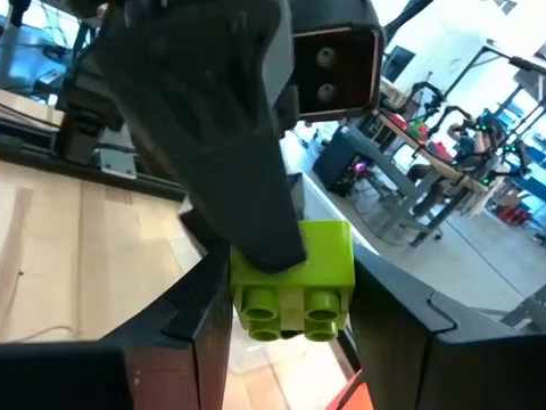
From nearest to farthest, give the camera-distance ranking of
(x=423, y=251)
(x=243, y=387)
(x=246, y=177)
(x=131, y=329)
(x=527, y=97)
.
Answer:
(x=131, y=329) → (x=246, y=177) → (x=243, y=387) → (x=423, y=251) → (x=527, y=97)

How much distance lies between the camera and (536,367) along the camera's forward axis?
46 mm

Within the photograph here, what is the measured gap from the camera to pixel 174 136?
0.093m

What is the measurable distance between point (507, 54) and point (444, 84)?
0.693 meters

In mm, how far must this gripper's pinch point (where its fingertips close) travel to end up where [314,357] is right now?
423

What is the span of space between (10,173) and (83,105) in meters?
0.125

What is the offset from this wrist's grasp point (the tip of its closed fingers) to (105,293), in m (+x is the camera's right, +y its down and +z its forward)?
(-0.185, 0.076, 0.277)

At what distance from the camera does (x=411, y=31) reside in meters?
4.157

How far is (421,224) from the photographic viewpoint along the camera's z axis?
11.675 ft

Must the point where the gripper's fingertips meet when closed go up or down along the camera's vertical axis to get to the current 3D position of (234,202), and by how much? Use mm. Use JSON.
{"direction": "up", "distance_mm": 19}

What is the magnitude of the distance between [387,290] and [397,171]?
3553mm

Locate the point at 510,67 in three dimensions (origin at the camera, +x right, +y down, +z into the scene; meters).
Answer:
(2.583, -1.496, 4.102)

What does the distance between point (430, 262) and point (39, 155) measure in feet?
11.461

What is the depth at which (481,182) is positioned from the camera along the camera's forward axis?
337.2 cm

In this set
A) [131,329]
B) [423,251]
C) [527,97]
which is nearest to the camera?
[131,329]

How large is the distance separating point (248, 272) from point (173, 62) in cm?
5.8

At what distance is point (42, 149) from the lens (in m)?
0.484

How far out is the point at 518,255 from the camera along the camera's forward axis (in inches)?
180.31

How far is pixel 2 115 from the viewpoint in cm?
51.1

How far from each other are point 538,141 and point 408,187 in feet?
8.723

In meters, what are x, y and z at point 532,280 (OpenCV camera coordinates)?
(2.830, 0.825, 4.121)

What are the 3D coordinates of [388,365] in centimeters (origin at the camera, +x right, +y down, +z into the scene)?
(2.6, 3.6, 8.5)

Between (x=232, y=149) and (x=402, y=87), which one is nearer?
(x=232, y=149)

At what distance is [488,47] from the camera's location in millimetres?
4057

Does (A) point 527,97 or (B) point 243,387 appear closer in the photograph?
(B) point 243,387

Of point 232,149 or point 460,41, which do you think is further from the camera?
point 460,41

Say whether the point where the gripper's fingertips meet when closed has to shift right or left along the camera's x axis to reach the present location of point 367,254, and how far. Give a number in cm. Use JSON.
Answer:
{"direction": "right", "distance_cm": 2.0}
